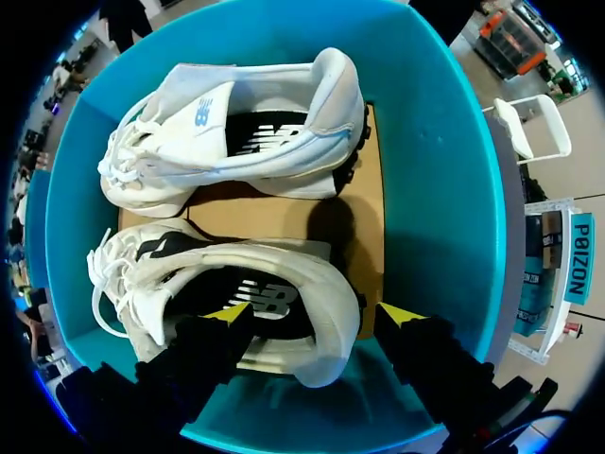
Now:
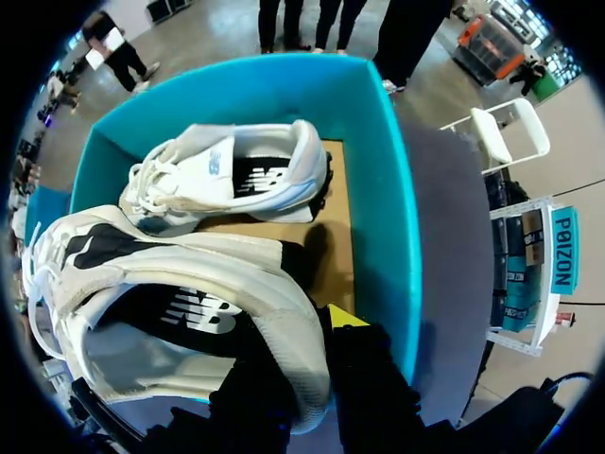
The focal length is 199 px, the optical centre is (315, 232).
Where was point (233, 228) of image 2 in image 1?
[233, 204]
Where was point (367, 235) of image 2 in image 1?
[411, 219]
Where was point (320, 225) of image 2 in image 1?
[345, 205]
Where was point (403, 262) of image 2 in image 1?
[479, 264]
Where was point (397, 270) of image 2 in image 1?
[466, 276]
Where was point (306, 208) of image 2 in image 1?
[329, 179]
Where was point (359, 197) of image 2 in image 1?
[400, 169]
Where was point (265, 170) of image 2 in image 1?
[275, 128]
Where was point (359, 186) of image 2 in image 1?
[400, 155]
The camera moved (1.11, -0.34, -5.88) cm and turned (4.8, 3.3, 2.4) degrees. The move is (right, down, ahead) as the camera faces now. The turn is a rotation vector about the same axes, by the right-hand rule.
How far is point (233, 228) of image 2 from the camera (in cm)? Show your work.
In image 1: (233, 204)
Lens distortion: too large to triangulate
Estimated depth ≈ 24.5 cm
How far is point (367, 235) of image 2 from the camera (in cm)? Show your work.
In image 1: (411, 219)
Lens distortion: too large to triangulate
Estimated depth ≈ 20.1 cm
